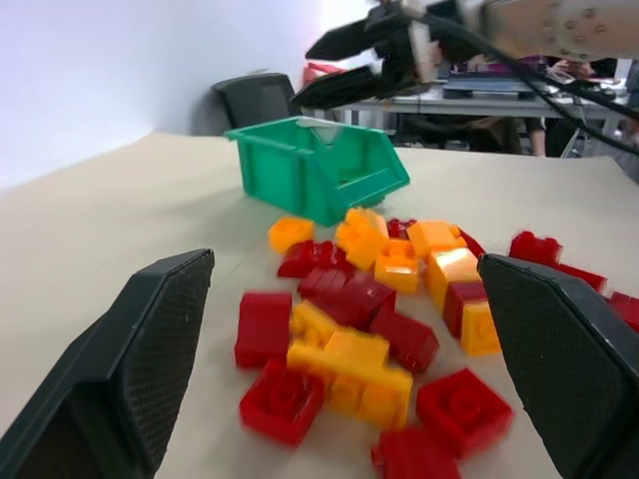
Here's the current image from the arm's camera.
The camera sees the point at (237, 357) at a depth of 22.7 cm.
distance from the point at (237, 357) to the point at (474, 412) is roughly 12.9 cm
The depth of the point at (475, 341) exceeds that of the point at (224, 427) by 3.9 cm.
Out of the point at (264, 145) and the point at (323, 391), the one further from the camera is the point at (264, 145).
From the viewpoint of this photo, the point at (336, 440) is 19.0 cm away.
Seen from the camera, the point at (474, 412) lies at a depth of 17.9 cm.
